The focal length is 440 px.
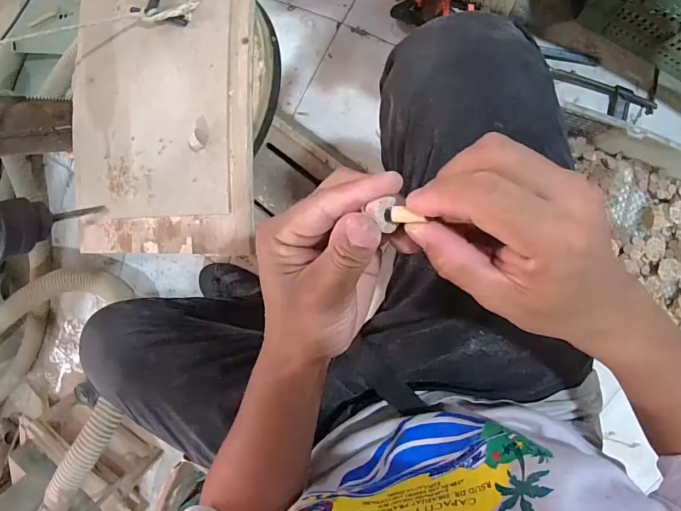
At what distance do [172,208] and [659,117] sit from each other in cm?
88.0

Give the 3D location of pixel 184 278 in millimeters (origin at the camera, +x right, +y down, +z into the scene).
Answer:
(-388, 50, 1045)

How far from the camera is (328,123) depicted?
86.1cm

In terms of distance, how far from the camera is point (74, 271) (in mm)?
1137

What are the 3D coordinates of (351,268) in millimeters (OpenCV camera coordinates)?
(6, 7, 235)

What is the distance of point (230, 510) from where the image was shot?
33.1cm

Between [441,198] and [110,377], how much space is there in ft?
1.50

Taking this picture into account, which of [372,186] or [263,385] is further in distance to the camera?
[263,385]

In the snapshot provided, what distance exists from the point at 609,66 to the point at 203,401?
0.91 meters

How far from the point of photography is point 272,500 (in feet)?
1.07

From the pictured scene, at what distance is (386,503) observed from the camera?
27.1cm

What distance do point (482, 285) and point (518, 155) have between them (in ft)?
0.22

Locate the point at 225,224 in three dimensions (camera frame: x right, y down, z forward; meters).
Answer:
(-0.109, -0.031, 0.409)

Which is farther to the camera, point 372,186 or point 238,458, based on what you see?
point 238,458

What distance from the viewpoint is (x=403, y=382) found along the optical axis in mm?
368

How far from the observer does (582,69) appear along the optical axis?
0.71 meters

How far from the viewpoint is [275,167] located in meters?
0.86

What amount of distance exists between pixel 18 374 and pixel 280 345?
1.66m

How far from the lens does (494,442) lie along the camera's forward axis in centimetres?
27.9

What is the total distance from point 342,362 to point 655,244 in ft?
2.27
